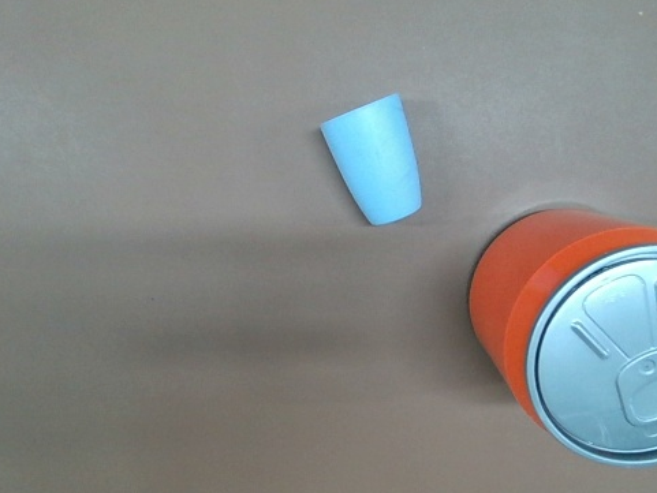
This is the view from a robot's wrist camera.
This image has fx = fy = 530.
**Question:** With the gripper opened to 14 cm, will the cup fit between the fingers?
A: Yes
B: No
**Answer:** A: Yes

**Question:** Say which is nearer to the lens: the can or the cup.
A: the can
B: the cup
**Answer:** A: the can

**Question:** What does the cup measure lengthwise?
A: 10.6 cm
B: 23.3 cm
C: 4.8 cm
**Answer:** A: 10.6 cm

